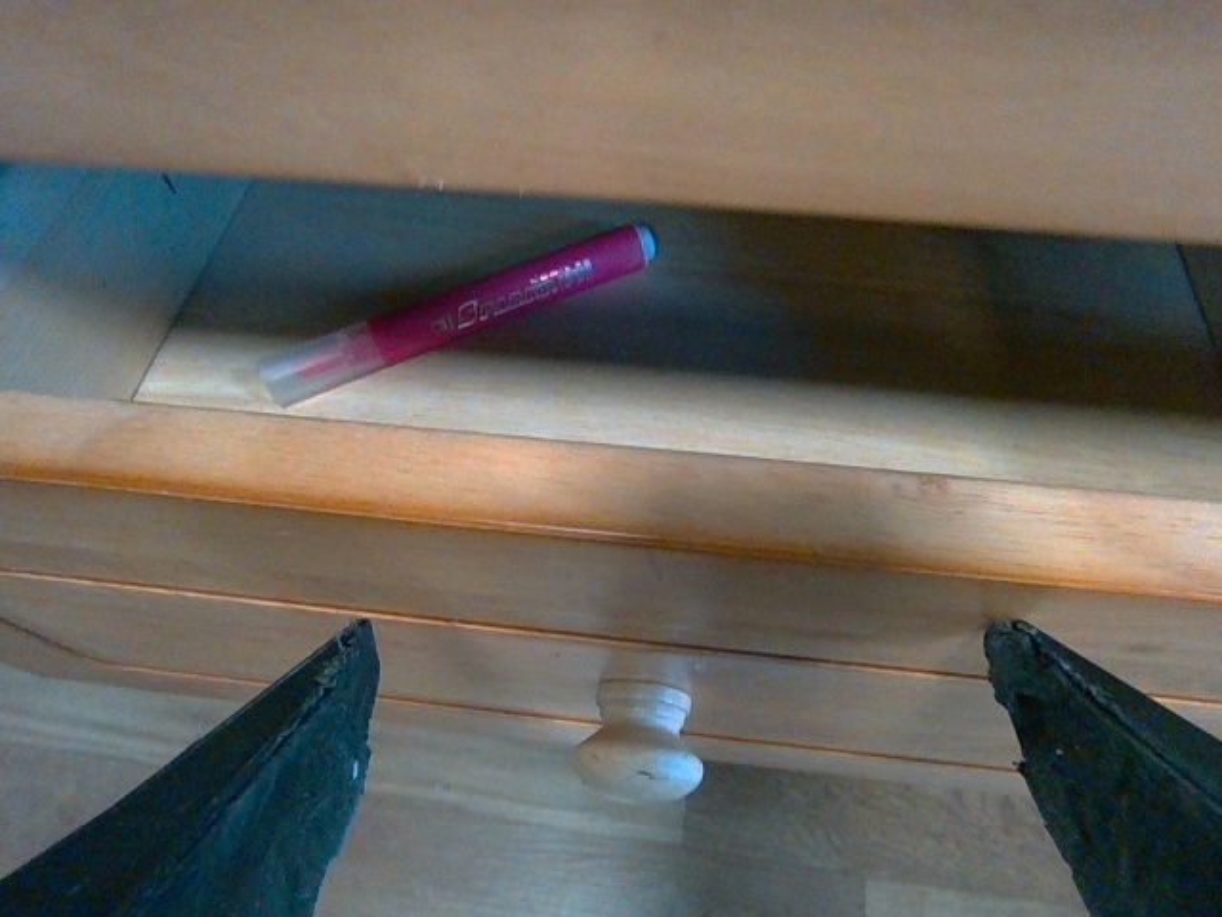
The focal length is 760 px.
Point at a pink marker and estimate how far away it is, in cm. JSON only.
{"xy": [457, 314], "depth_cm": 23.2}
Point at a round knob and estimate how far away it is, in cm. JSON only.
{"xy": [642, 736], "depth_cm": 12.8}
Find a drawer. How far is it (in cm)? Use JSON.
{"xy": [611, 499], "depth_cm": 8.9}
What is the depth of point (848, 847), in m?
0.438
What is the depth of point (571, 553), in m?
0.092
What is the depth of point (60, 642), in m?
0.163
